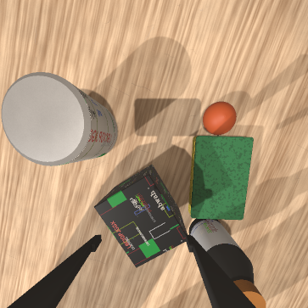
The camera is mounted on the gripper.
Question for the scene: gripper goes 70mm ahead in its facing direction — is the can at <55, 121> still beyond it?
no
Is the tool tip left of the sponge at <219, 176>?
yes
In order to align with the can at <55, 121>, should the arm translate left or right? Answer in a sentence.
Relative to the gripper, the can at <55, 121> is on the left.
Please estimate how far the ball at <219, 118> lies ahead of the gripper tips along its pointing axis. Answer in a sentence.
The approach depth from the fingertips to the ball at <219, 118> is about 9.7cm.
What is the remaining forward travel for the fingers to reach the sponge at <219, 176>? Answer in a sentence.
The axial distance from the jaws to the sponge at <219, 176> is 11.2cm.
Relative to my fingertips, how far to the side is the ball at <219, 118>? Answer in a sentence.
The arm's lateral step to align the jaws with the ball at <219, 118> is 8.1cm right.
